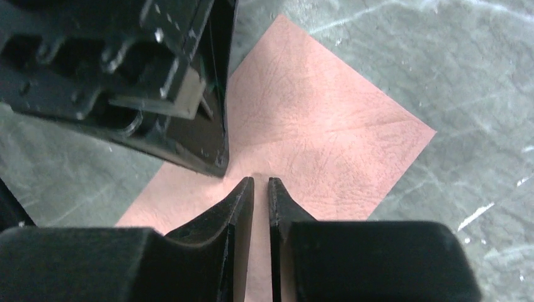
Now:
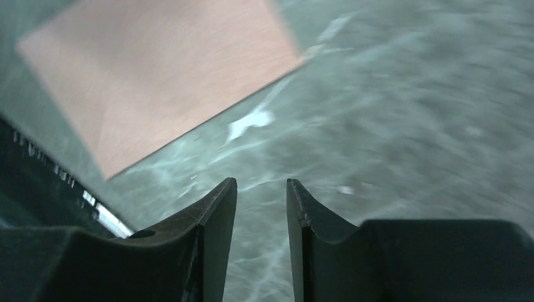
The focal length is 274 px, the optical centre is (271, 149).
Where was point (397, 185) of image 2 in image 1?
out of view
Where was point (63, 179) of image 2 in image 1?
out of view
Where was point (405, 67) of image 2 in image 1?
out of view
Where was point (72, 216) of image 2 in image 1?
out of view
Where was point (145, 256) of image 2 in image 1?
on the gripper
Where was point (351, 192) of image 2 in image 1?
out of view
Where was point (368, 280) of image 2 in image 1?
on the gripper
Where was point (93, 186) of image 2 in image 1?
out of view
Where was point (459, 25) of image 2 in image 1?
out of view
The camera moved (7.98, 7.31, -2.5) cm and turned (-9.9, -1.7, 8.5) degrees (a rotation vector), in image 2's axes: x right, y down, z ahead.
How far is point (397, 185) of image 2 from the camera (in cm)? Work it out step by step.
Match in image 1: out of view, so can't triangulate
Estimated depth ≈ 19.5 cm
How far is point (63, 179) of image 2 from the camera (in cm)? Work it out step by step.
Match in image 1: out of view, so can't triangulate
Estimated depth ≈ 20.4 cm
